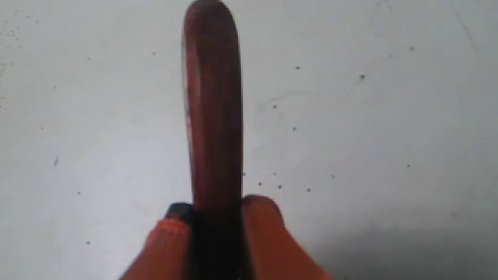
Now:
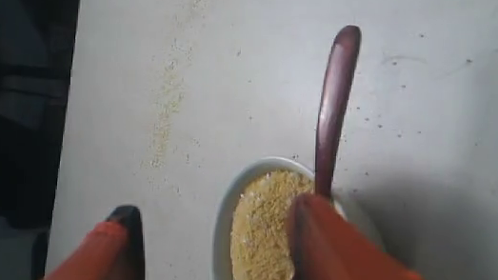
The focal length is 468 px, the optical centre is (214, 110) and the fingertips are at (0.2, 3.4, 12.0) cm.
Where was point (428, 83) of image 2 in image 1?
[322, 115]
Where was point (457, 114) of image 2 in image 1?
[371, 138]
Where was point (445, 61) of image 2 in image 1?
[334, 85]
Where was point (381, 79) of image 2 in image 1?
[263, 130]
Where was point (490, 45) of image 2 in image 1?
[380, 52]
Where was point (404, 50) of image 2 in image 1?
[282, 90]
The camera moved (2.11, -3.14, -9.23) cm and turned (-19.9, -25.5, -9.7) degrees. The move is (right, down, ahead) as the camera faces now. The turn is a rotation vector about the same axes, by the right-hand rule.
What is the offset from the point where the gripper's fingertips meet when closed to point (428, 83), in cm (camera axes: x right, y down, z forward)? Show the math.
In image 1: (322, 115)
Lens distortion: small
With the camera's turn undone = (322, 115) rotated by (19.9, 25.5, 9.7) degrees = (617, -30)
Parallax in x = 617 - 428 = 189 px
Pixels from centre = 617 - 214 = 403 px
Depth = (focal length * move right - pixels from centre * move ahead) / parallax = (468 * 2.11 - 403 * (-9.23)) / 189 = (987.48 - (-3719.69)) / 189 = 4707.17 / 189 = 24.9 cm
Right of the camera = (x - centre x) * depth / focal length = (428 - 214) * 24.9 / 468 = 11.4 cm
Down from the camera = (y - centre y) * depth / focal length = (83 - 110) * 24.9 / 468 = -1.4 cm
From the fingertips = (right, down, depth) - fingertips = (11.4, -1.4, 24.9) - (0.2, 3.4, 12.0) = (11.2, -4.8, 12.9) cm
Between the fingers? no
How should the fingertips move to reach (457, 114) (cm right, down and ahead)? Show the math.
In image 1: (371, 138)
Lens distortion: small
With the camera's turn undone = (371, 138) rotated by (19.9, 25.5, 9.7) degrees = (686, 10)
Parallax in x = 686 - 457 = 229 px
Pixels from centre = 686 - 214 = 472 px
Depth = (focal length * move right - pixels from centre * move ahead) / parallax = (468 * 2.11 - 472 * (-9.23)) / 229 = (987.48 - (-4356.56)) / 229 = 5344.04 / 229 = 23.3 cm
Right of the camera = (x - centre x) * depth / focal length = (457 - 214) * 23.3 / 468 = 12.1 cm
Down from the camera = (y - centre y) * depth / focal length = (114 - 110) * 23.3 / 468 = 0.2 cm
From the fingertips = (right, down, depth) - fingertips = (12.1, 0.2, 23.3) - (0.2, 3.4, 12.0) = (11.9, -3.2, 11.3) cm
Between the fingers? no
